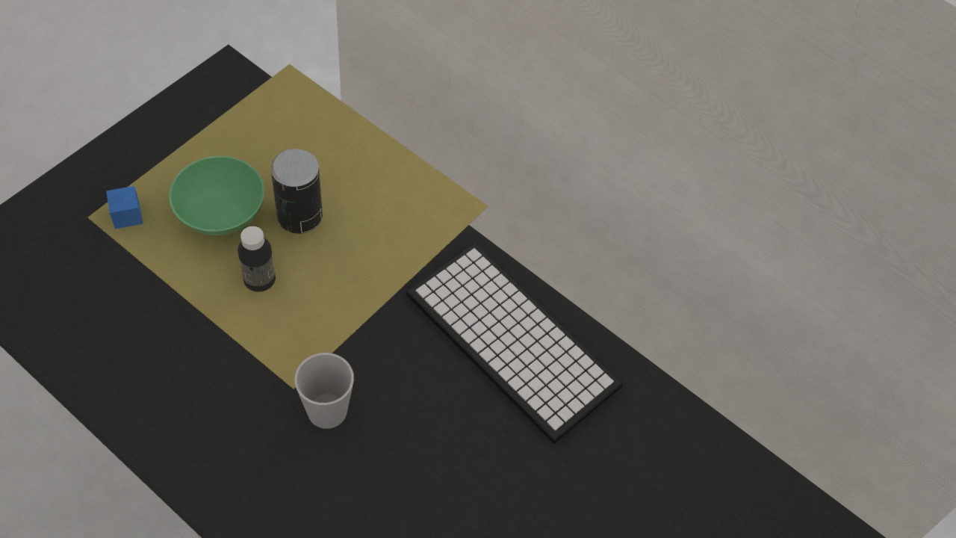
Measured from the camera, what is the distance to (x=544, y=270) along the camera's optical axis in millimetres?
2193

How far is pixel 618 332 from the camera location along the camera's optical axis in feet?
7.071

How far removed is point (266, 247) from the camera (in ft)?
5.210

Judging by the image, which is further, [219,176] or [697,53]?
[219,176]

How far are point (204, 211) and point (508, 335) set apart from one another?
0.484 m

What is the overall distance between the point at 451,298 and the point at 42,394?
1183 millimetres

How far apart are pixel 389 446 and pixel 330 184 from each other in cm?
43.4

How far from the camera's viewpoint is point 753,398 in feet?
6.532

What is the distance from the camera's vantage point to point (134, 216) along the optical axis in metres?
1.678

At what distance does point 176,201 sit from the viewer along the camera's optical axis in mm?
1684

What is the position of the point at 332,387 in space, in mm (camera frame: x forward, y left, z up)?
(1553, 192, -157)

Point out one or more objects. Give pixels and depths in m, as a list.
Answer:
- bottle [256,260]: 1.585 m
- bowl [216,195]: 1.728 m

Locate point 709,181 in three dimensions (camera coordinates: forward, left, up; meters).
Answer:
(1.707, -0.336, 0.127)

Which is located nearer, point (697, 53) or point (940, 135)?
point (940, 135)

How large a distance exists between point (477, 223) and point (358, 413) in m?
0.766

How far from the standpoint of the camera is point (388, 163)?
70.33 inches

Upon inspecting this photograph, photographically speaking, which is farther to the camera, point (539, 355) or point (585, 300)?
point (585, 300)

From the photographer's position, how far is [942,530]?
2.390 meters
